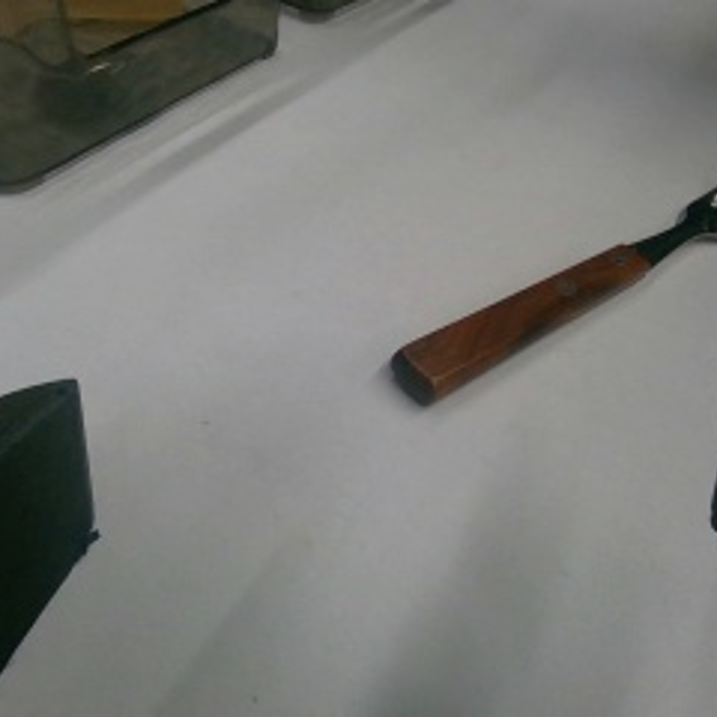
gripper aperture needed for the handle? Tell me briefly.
I'd say 1.4 cm.

